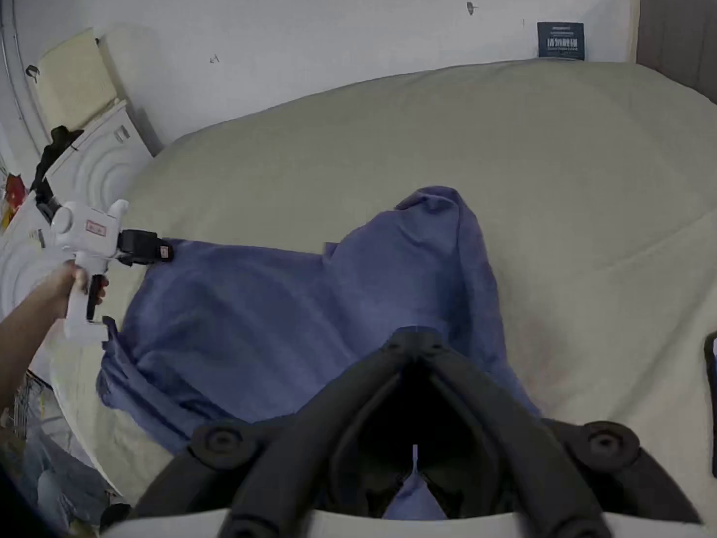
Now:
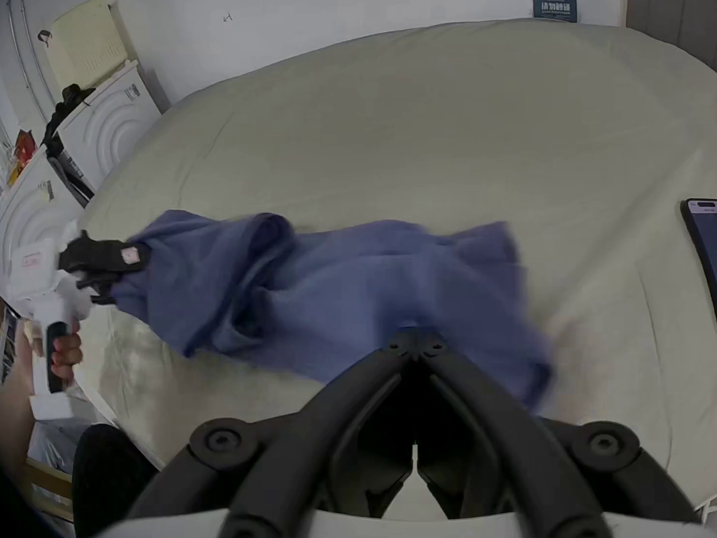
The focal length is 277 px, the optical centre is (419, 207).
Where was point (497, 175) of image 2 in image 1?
[509, 332]
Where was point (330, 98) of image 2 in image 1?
[316, 182]
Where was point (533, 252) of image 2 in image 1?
hidden
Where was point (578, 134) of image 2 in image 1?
[604, 257]
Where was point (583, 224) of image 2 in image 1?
[599, 394]
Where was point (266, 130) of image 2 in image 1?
[247, 222]
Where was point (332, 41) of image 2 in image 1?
[325, 86]
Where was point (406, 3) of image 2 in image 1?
[402, 44]
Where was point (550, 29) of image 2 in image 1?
[558, 74]
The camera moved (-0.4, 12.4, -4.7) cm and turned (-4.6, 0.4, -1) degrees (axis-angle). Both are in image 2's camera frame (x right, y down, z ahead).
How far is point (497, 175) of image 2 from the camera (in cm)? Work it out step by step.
In image 1: (509, 332)
Lens distortion: too large to triangulate
Depth ≈ 27.3 cm
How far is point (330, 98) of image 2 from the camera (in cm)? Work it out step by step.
In image 1: (316, 182)
Lens distortion: too large to triangulate
Depth ≈ 47.4 cm
